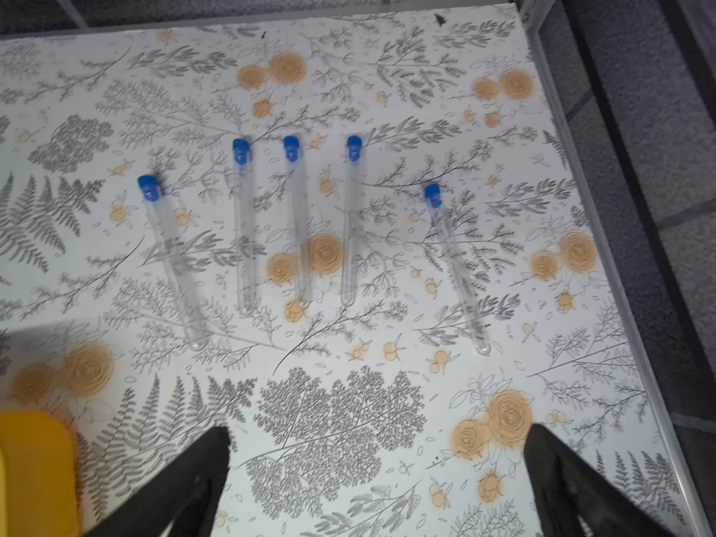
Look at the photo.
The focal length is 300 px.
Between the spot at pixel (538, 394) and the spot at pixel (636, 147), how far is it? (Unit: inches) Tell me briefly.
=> Close to 10.6 inches.
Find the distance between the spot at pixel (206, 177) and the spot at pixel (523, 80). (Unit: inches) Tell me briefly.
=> It's about 14.6 inches.
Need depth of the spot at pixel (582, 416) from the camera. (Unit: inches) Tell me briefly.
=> 10.4 inches or so.
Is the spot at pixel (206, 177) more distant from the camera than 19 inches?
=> nope
